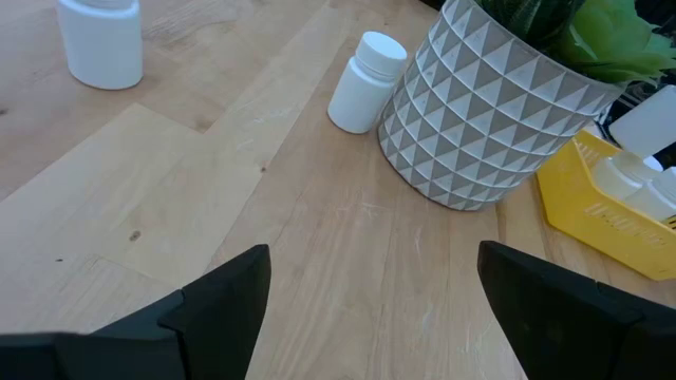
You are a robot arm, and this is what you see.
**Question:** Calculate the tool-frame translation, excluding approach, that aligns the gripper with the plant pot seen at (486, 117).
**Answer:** 8.1 centimeters to the right, 2.7 centimeters up

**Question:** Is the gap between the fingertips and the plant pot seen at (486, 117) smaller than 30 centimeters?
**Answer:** yes

